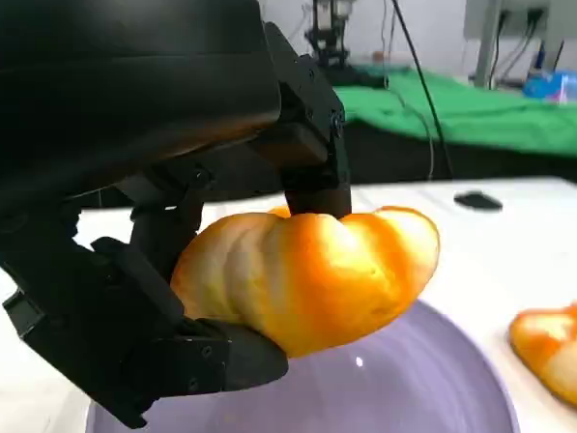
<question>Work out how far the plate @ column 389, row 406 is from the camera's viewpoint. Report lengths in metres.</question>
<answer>0.200</answer>
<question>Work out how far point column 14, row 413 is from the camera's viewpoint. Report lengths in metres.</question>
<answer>0.193</answer>
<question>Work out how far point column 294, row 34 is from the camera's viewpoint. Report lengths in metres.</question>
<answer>1.565</answer>
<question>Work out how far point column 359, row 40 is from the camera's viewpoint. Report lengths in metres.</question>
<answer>1.624</answer>
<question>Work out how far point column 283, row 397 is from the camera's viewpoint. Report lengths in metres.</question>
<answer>0.204</answer>
